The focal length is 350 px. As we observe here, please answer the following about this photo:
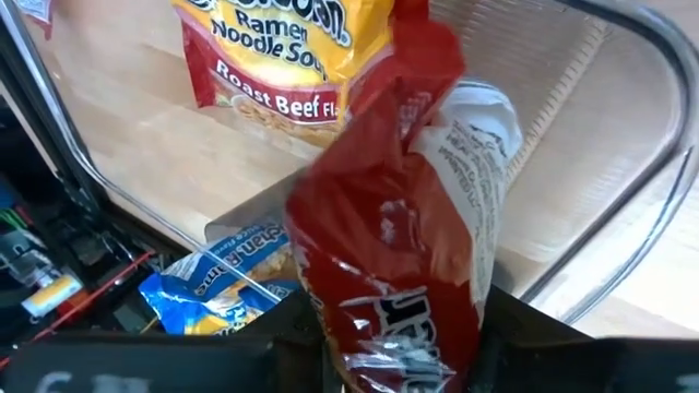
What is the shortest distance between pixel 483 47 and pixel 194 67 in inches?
6.09

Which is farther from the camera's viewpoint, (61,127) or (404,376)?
(61,127)

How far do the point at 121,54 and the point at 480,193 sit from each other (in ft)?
1.144

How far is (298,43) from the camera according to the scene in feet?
0.471

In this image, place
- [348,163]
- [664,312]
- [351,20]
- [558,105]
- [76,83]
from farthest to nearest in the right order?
[76,83] > [664,312] > [558,105] > [351,20] > [348,163]

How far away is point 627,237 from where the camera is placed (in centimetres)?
16.9

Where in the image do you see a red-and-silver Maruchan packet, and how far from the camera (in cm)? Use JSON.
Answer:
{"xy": [405, 239], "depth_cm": 5.7}

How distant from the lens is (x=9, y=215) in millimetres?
1461

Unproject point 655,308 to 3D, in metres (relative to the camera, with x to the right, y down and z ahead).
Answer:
(0.158, 0.057, 0.182)

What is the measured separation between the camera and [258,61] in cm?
15.8

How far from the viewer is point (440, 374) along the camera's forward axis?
67mm

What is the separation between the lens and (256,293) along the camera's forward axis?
0.204 metres

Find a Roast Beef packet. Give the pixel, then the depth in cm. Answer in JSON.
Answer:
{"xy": [285, 55], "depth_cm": 15.0}

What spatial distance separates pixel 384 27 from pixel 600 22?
3.14 inches

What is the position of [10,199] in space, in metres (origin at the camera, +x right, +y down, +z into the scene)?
(-1.349, -0.003, 1.380)

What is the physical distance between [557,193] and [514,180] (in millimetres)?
21

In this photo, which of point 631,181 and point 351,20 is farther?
point 631,181

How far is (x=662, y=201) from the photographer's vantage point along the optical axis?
0.502 ft

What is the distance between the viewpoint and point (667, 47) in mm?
123
